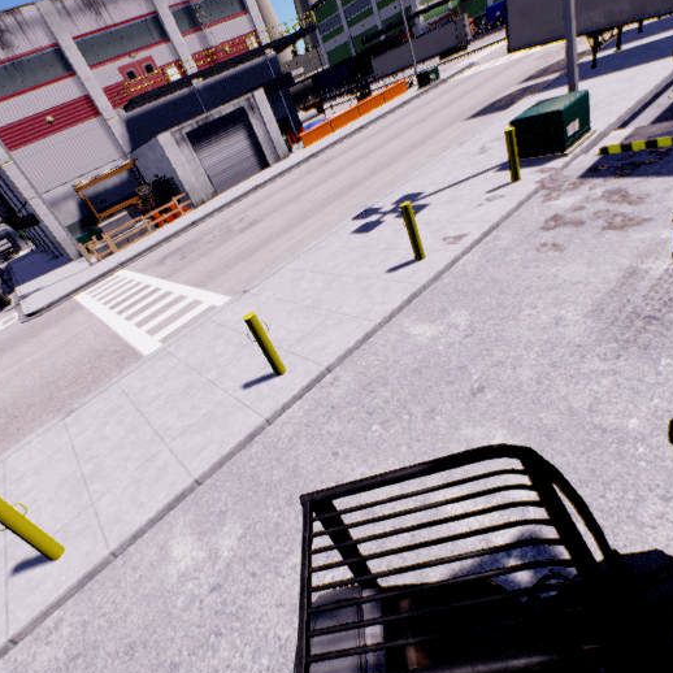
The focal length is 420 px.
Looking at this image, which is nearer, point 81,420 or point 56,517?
point 56,517

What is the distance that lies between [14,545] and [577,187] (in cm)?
1216

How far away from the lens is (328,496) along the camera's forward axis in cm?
194

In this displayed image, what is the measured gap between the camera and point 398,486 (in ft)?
14.9

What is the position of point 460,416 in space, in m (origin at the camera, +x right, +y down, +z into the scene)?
(1.50, 0.98, 5.06)

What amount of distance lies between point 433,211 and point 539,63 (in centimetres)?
2140

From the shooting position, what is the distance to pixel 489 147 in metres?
13.8

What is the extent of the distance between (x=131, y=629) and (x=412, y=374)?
179 inches

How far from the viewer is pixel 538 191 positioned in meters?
9.75

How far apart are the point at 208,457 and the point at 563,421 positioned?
15.1 ft

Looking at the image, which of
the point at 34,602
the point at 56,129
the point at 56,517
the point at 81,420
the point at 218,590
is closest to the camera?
the point at 218,590

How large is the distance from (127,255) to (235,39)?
24.8 meters

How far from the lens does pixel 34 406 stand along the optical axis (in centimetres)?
1097

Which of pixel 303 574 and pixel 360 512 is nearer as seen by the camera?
pixel 303 574

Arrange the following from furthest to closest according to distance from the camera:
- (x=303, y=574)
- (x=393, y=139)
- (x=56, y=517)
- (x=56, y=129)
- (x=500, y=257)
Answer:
1. (x=56, y=129)
2. (x=393, y=139)
3. (x=500, y=257)
4. (x=56, y=517)
5. (x=303, y=574)

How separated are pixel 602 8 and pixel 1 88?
34.8 meters

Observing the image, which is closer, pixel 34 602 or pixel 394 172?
pixel 34 602

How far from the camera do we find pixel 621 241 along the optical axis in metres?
6.90

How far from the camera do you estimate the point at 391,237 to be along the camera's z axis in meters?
10.5

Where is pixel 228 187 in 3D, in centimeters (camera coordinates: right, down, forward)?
(-807, -1097, 3114)

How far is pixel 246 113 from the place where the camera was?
30.8 m

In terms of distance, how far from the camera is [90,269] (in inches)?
1000

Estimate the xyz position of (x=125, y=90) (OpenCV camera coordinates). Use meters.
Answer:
(-16.33, -18.95, 32.59)
